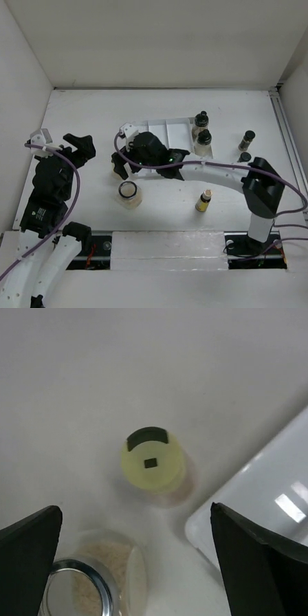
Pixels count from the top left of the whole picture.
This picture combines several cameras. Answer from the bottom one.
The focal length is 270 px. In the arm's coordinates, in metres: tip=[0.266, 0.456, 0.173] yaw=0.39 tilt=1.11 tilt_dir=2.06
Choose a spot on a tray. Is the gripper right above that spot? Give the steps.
Tray: at (295, 507)
Where the gripper would land: (166, 523)
Error right in the picture ≈ 0.126 m
Error up in the picture ≈ 0.013 m
Picture right, in the arm's axes = (cos(yaw), sin(yaw)) = (cos(0.39), sin(0.39)) = (0.925, 0.380)
Picture up, in the arm's axes = (-sin(yaw), cos(yaw)) = (-0.380, 0.925)
Move = error right × picture right + error up × picture up = 0.126 × (0.925, 0.380) + 0.013 × (-0.380, 0.925) = (0.112, 0.060) m
Target = tip + move = (0.266, 0.456) + (0.112, 0.060) = (0.378, 0.516) m
Length of the move = √(0.112² + 0.060²) = 0.127 m
Lined up (within 0.02 m)? 0.127 ≥ 0.02, so no
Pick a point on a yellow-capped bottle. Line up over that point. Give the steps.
Yellow-capped bottle: at (153, 465)
Where the gripper would land: (166, 523)
Error right in the picture ≈ 0.004 m
Error up in the picture ≈ 0.036 m
Picture right, in the arm's axes = (cos(yaw), sin(yaw)) = (cos(0.39), sin(0.39)) = (0.925, 0.380)
Picture up, in the arm's axes = (-sin(yaw), cos(yaw)) = (-0.380, 0.925)
Move = error right × picture right + error up × picture up = 0.004 × (0.925, 0.380) + 0.036 × (-0.380, 0.925) = (-0.010, 0.035) m
Target = tip + move = (0.266, 0.456) + (-0.010, 0.035) = (0.256, 0.491) m
Length of the move = √((-0.010)² + 0.035²) = 0.036 m
Already lined up (within 0.02 m)? 0.036 ≥ 0.02, so no
